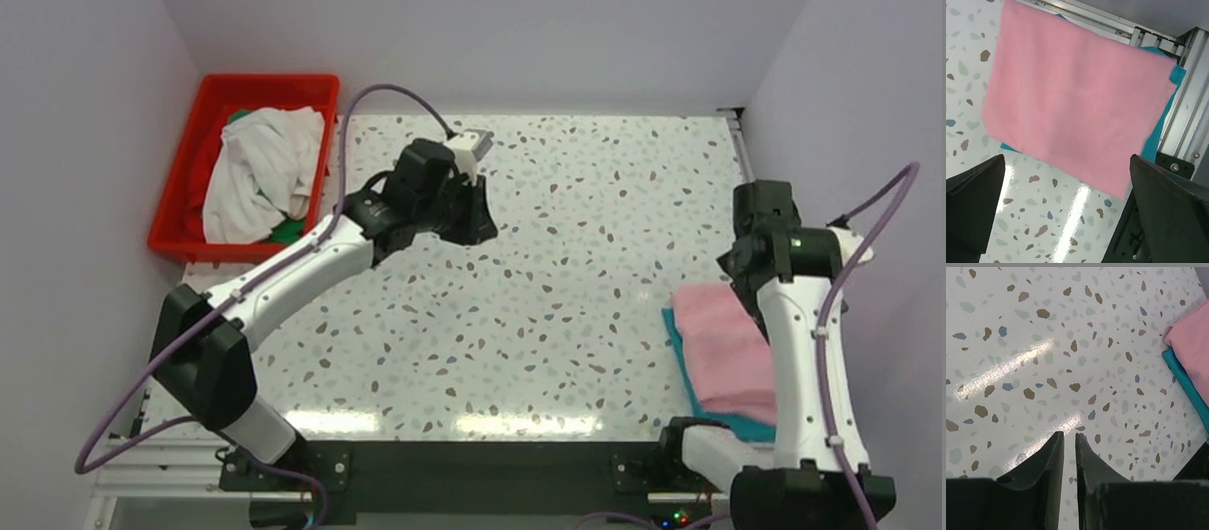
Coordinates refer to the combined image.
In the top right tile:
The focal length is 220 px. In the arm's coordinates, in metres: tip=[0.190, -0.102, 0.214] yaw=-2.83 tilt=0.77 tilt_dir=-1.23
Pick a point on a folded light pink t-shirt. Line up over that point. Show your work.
Folded light pink t-shirt: pixel (1070, 93)
Going straight down, the gripper lands at: (1070, 136)
Error right in the image: about 0.000 m
Error up in the image: about 0.058 m
Image right, in the arm's axes = (cos(yaw), sin(yaw)) = (cos(-2.83), sin(-2.83)) = (-0.952, -0.307)
Image up, in the arm's axes = (-sin(yaw), cos(yaw)) = (0.307, -0.952)
Move = error right * image right + error up * image up = 0.000 * (-0.952, -0.307) + 0.058 * (0.307, -0.952) = (0.018, -0.055) m
Target = tip + move = (0.190, -0.102) + (0.018, -0.055) = (0.208, -0.157) m
Distance to move = sqrt(0.018^2 + (-0.055)^2) = 0.058 m
Already lined up (within 0.02 m)? 0.058 >= 0.02, so no
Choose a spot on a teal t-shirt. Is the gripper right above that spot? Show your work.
Teal t-shirt: pixel (1160, 129)
Going straight down, the gripper lands at: (1070, 136)
Error right in the image: about 0.137 m
Error up in the image: about 0.007 m
Image right, in the arm's axes = (cos(yaw), sin(yaw)) = (cos(-2.83), sin(-2.83)) = (-0.952, -0.307)
Image up, in the arm's axes = (-sin(yaw), cos(yaw)) = (0.307, -0.952)
Move = error right * image right + error up * image up = 0.137 * (-0.952, -0.307) + 0.007 * (0.307, -0.952) = (-0.128, -0.049) m
Target = tip + move = (0.190, -0.102) + (-0.128, -0.049) = (0.062, -0.151) m
Distance to move = sqrt((-0.128)^2 + (-0.049)^2) = 0.137 m
Lined up (within 0.02 m)? 0.137 >= 0.02, so no
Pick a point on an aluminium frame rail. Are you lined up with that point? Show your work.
Aluminium frame rail: pixel (1196, 105)
Going straight down, the gripper lands at: (1070, 136)
Error right in the image: about 0.203 m
Error up in the image: about 0.045 m
Image right, in the arm's axes = (cos(yaw), sin(yaw)) = (cos(-2.83), sin(-2.83)) = (-0.952, -0.307)
Image up, in the arm's axes = (-sin(yaw), cos(yaw)) = (0.307, -0.952)
Move = error right * image right + error up * image up = 0.203 * (-0.952, -0.307) + 0.045 * (0.307, -0.952) = (-0.179, -0.105) m
Target = tip + move = (0.190, -0.102) + (-0.179, -0.105) = (0.011, -0.207) m
Distance to move = sqrt((-0.179)^2 + (-0.105)^2) = 0.208 m
Lined up (within 0.02 m)? 0.208 >= 0.02, so no
